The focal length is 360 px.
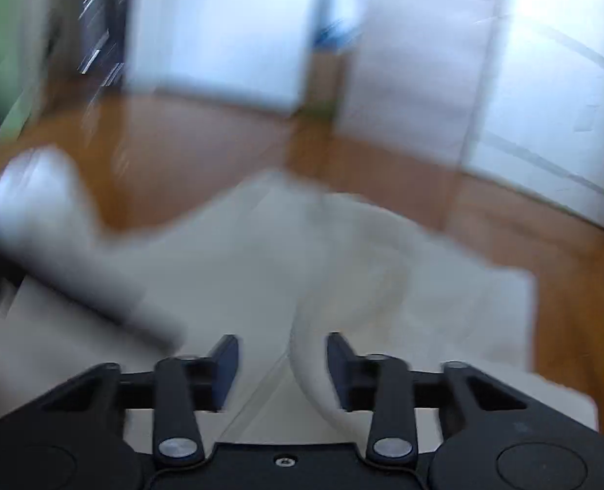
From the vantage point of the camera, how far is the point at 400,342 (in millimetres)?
383

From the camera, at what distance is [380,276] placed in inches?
19.05

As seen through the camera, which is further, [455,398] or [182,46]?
[182,46]

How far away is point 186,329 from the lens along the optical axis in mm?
338

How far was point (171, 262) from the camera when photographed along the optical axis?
0.434 meters

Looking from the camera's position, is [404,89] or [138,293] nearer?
[138,293]

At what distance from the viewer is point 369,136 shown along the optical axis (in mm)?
1199

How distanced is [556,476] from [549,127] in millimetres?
1312

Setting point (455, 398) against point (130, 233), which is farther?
point (130, 233)

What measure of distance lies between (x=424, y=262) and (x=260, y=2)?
3.896ft

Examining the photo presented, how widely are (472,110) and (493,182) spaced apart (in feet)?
0.855

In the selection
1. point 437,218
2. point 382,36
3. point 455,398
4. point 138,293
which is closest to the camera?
point 455,398

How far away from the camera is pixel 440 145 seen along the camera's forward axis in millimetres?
1132

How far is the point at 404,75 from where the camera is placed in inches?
42.17

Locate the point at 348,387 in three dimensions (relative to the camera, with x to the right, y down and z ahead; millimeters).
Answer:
(13, 39, 95)

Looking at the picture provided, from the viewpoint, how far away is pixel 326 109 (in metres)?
1.273

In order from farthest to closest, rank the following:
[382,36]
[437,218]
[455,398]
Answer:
[382,36], [437,218], [455,398]

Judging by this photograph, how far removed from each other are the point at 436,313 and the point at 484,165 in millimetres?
889

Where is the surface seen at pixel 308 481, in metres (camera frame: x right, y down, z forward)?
(0.002, 0.038, 0.050)

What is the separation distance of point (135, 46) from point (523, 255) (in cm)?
175.3

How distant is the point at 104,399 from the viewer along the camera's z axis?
0.226 feet

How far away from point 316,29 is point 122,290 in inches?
46.74

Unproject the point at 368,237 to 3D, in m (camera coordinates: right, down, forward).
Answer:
(0.104, -0.013, 0.568)
